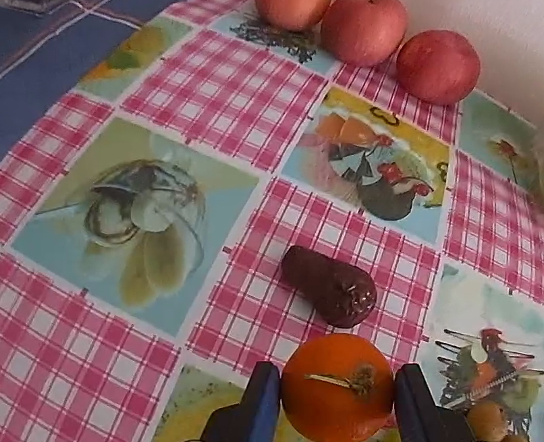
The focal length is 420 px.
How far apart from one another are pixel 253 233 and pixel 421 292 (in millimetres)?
111

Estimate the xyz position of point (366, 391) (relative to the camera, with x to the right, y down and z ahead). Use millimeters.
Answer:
(25, 46, 104)

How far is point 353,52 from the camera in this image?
350 mm

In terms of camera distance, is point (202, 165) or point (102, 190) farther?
point (202, 165)

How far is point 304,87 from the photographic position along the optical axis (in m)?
0.32

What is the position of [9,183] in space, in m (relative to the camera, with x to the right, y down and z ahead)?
(-0.170, -0.028, 0.229)

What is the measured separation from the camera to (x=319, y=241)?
0.825 ft

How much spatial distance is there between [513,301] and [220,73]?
0.918ft

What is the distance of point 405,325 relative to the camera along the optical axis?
233 millimetres

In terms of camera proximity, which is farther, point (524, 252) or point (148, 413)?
point (524, 252)

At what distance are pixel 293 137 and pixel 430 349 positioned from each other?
16.9 centimetres

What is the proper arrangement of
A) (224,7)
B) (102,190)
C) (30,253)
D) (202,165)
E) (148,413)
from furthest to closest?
(224,7), (202,165), (102,190), (30,253), (148,413)

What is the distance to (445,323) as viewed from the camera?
238mm

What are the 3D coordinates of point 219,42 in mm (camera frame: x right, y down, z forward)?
(-49, -156, 337)

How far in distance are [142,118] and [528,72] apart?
1.284 ft

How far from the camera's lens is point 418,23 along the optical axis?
1.295ft

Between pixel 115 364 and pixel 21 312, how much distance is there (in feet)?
0.20

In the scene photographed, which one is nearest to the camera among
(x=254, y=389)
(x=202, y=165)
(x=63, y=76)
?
(x=254, y=389)

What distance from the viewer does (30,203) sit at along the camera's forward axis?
224 mm

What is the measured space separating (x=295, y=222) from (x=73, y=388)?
6.29 inches

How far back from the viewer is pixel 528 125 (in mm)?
401

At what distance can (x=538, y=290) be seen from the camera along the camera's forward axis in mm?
264
